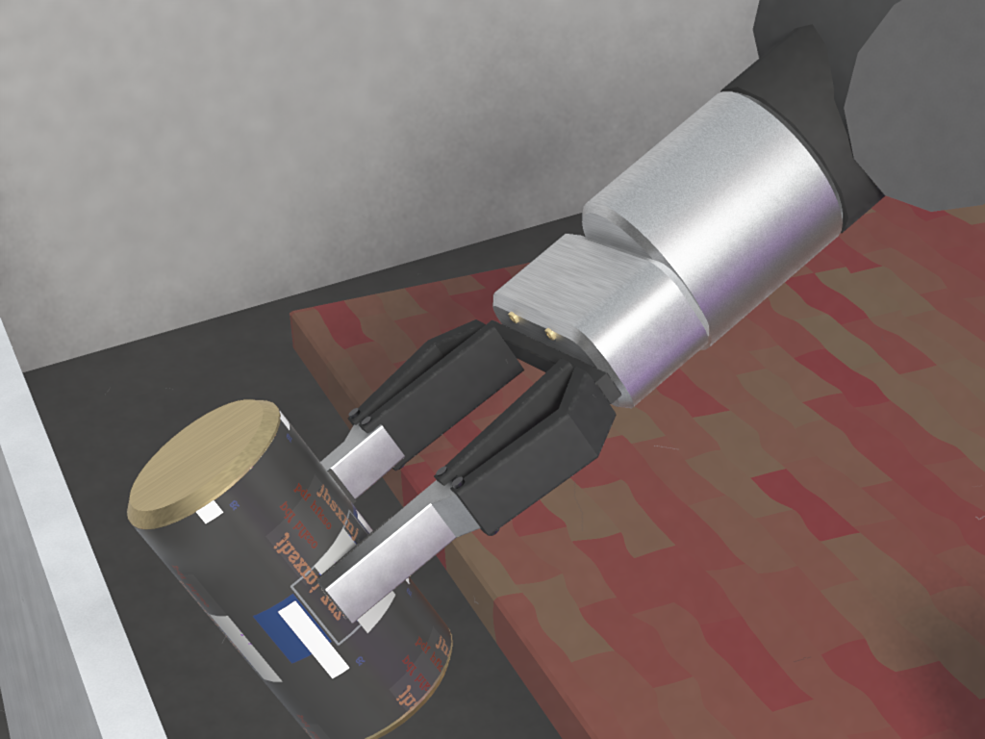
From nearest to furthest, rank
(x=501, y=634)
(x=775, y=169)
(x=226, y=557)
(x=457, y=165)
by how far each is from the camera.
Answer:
(x=226, y=557) → (x=775, y=169) → (x=501, y=634) → (x=457, y=165)

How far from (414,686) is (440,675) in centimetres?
1.3

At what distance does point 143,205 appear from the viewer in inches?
129.71

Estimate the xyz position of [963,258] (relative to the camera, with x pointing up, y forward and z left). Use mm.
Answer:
(76, 1408, -322)

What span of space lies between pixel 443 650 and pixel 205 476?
11.7cm

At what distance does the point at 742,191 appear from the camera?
76.2 cm

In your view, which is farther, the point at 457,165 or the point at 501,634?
the point at 457,165

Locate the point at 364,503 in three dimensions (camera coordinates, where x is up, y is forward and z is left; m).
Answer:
(-0.187, 2.862, 0.179)

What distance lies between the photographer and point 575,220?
12.227 ft

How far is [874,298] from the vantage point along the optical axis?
135.8 cm

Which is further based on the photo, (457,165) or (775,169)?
(457,165)

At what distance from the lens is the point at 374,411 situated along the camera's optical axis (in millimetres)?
814

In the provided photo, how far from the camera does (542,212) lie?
3713mm

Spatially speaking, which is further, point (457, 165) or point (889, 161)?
point (457, 165)

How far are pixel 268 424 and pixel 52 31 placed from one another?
2514 mm

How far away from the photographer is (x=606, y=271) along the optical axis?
0.763 metres

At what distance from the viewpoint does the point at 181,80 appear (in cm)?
324.9

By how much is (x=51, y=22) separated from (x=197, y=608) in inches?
38.98

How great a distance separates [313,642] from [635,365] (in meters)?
0.152

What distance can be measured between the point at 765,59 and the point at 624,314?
0.130m

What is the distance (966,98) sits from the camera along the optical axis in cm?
77.2

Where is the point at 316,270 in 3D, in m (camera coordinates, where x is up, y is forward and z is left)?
(0.168, 3.509, 0.299)

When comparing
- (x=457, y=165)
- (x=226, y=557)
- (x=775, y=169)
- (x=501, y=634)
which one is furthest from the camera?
(x=457, y=165)
